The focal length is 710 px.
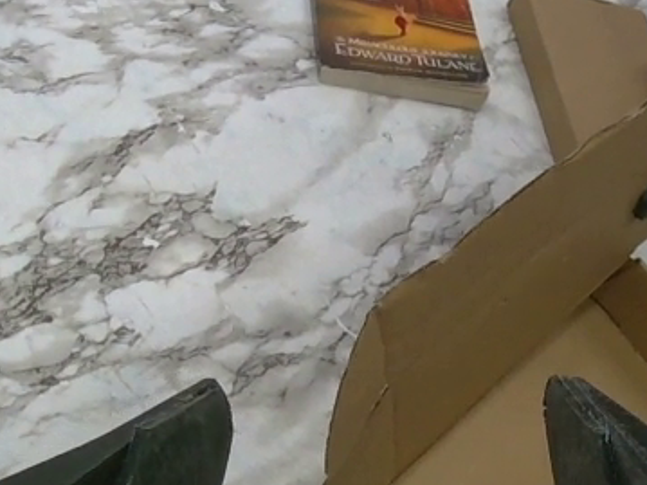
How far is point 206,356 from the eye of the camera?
1.238ft

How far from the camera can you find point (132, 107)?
0.46 meters

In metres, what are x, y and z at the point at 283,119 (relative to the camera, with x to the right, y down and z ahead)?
(-0.025, -0.080, 0.485)

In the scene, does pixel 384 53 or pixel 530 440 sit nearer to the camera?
pixel 530 440

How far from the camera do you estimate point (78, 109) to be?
1.457ft

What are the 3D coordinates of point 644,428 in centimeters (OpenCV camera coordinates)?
(5.0, 2.9, 10.3)

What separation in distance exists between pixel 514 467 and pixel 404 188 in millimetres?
199

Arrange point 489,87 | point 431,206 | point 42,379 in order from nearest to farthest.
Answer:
point 42,379
point 431,206
point 489,87

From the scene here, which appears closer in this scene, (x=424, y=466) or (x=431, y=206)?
(x=424, y=466)

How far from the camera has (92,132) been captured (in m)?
0.44

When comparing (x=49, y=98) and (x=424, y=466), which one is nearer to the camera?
(x=424, y=466)

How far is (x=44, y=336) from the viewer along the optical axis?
363 mm

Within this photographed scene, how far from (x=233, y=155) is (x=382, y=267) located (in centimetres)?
11.6

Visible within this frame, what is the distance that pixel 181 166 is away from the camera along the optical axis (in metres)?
0.44

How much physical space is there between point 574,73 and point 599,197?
333 millimetres

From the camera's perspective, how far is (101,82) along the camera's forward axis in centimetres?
46.1

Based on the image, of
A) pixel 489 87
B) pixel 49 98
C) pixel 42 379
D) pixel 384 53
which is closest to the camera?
pixel 42 379

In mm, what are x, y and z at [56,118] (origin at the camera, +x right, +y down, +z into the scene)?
(-151, -70, 437)

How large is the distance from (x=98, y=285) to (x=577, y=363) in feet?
0.92

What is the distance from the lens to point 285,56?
51.8 cm

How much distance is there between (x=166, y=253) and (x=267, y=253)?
0.185 feet

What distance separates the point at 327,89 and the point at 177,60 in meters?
0.10

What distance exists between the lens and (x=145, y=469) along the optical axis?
0.339 ft
